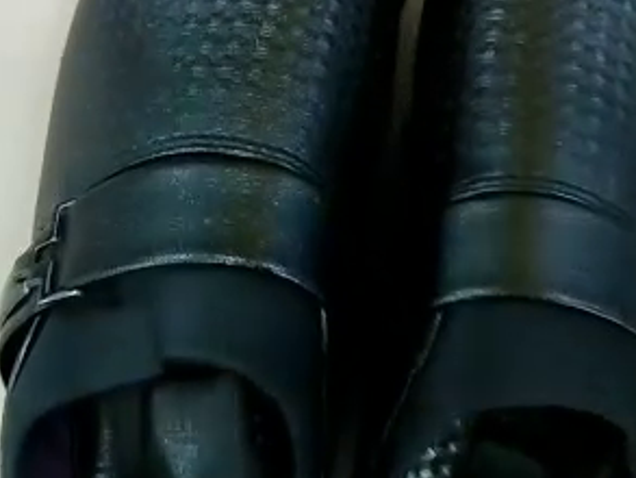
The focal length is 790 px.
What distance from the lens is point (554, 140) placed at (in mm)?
144

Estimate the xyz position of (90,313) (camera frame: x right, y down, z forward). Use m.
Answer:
(-0.043, 0.013, 0.142)

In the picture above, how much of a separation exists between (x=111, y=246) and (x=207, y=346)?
30 millimetres

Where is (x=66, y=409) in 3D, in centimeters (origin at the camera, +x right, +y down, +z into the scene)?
(-4.7, 3.1, 14.0)

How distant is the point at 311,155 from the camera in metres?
0.151

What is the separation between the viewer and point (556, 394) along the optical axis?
12.2cm

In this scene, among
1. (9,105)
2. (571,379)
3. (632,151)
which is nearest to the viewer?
(571,379)

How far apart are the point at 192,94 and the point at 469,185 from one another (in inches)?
2.28

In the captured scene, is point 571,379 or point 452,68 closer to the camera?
point 571,379

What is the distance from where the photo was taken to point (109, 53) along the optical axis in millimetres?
171

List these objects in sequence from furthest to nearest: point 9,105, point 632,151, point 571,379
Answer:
point 9,105, point 632,151, point 571,379

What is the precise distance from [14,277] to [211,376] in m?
0.061

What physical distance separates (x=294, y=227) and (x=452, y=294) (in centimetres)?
3.1

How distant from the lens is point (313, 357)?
139 millimetres

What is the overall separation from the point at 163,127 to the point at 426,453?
0.081 m

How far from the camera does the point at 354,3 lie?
168 millimetres

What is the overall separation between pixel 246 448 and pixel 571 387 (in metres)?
0.057

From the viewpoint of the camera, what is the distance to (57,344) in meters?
0.144

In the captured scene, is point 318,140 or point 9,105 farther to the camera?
point 9,105

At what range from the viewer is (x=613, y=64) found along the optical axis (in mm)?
154

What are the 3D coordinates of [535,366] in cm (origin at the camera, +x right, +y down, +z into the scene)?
(3.6, 2.0, 12.4)

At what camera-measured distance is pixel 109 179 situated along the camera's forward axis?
15.5 cm

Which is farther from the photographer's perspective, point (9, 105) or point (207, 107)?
point (9, 105)
